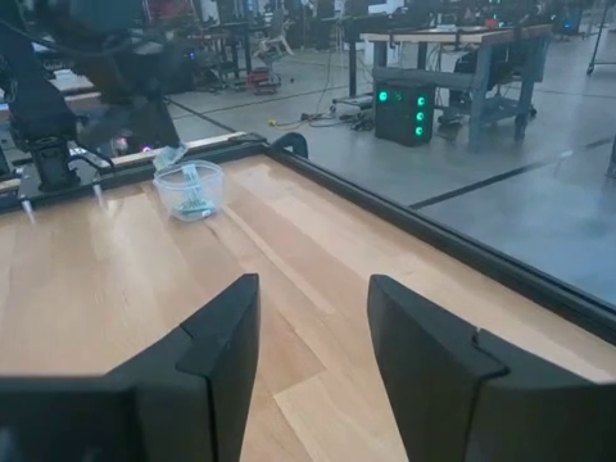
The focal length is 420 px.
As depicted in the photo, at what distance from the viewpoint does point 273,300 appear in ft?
1.284

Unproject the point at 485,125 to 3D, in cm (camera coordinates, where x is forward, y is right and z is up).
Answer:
(363.8, 150.0, 90.0)

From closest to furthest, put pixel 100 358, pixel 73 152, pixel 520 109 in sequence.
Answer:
1. pixel 100 358
2. pixel 73 152
3. pixel 520 109

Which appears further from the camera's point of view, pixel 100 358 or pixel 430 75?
pixel 430 75

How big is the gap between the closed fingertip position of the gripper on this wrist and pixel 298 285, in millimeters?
304

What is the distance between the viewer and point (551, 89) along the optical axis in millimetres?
4706

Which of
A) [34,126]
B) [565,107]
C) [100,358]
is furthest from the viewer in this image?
[565,107]

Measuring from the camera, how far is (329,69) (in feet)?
15.737

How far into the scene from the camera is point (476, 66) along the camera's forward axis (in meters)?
3.182

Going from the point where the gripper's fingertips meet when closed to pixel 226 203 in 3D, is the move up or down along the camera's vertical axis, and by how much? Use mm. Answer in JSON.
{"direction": "up", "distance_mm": 58}

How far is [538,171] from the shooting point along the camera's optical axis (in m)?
2.808

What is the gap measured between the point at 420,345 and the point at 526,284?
35.7cm

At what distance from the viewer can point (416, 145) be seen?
346.5cm

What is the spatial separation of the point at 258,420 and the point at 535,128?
13.047 feet

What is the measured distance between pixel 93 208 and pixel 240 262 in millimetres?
309

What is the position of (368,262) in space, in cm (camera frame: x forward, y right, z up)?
(44.3, 6.3, -3.3)

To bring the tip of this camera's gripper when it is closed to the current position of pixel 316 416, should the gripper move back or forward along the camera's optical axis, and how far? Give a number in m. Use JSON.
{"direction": "forward", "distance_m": 0.167}

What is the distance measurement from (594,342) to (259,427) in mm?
258

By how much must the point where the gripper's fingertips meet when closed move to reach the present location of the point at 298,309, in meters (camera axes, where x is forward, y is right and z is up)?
(0.267, -0.011, -0.053)

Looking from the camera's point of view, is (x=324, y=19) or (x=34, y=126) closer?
(x=34, y=126)

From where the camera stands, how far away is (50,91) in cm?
58.9

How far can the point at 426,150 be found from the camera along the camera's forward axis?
3.308m

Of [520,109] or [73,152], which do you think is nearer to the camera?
[73,152]

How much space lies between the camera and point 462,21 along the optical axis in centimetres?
322.3

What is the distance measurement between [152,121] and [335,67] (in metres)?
4.648

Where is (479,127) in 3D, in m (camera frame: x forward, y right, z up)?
(3.275, 1.302, 0.791)
